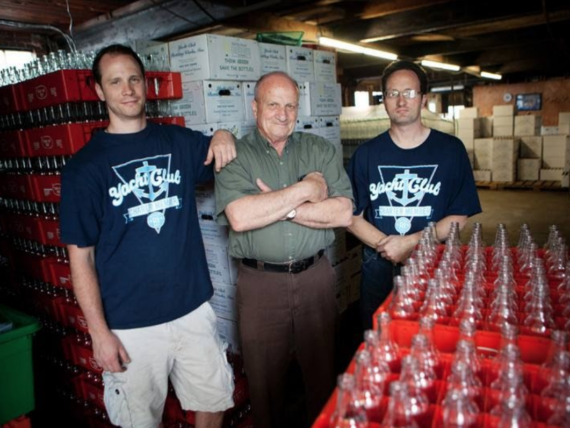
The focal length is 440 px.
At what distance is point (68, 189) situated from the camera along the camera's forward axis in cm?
195

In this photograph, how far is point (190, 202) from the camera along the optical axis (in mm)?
2307

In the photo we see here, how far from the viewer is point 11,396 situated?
7.98ft

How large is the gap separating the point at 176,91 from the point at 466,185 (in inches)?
74.8

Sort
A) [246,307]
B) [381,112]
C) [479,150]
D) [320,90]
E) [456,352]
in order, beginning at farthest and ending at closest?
[479,150]
[381,112]
[320,90]
[246,307]
[456,352]

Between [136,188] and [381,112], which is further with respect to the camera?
[381,112]

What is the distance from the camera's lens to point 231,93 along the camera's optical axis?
3.06 meters

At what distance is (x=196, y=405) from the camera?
236 centimetres

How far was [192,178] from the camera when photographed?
7.66 feet

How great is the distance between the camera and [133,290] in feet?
6.88

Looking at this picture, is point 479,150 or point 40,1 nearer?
point 40,1

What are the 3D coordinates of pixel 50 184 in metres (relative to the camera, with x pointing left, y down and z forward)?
(1.46, -0.18, 2.72)

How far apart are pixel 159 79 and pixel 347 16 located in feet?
12.4

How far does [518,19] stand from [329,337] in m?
6.35

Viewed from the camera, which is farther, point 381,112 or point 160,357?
point 381,112

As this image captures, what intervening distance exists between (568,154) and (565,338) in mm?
11237

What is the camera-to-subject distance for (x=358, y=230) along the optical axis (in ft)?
8.51

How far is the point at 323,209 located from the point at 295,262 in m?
0.33

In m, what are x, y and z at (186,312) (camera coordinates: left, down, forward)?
(0.50, 0.50, 2.22)

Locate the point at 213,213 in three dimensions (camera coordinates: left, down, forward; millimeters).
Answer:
(512, -6, 3115)

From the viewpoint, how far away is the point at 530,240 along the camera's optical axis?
6.07ft

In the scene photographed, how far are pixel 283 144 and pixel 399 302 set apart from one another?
3.94 ft

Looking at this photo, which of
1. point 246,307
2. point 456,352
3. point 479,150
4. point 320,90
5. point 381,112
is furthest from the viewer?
point 479,150
